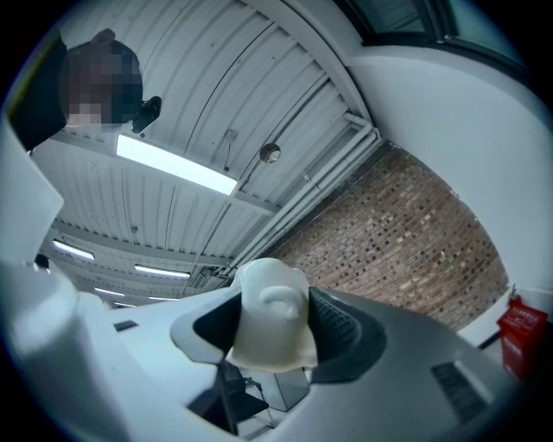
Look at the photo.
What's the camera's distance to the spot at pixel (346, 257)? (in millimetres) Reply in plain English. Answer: The distance between the lens and the spot at pixel (346, 257) is 1361 millimetres.
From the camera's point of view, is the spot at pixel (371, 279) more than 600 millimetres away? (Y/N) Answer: Y
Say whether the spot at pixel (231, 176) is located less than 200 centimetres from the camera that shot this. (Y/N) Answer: Y
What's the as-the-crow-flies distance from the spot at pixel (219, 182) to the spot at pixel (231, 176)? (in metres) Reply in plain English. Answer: A string stretched from the spot at pixel (219, 182) to the spot at pixel (231, 176) would measure 0.122 metres.
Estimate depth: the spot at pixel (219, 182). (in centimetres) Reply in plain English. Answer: From the viewpoint of this photo, the spot at pixel (219, 182) is 114.8 centimetres away.
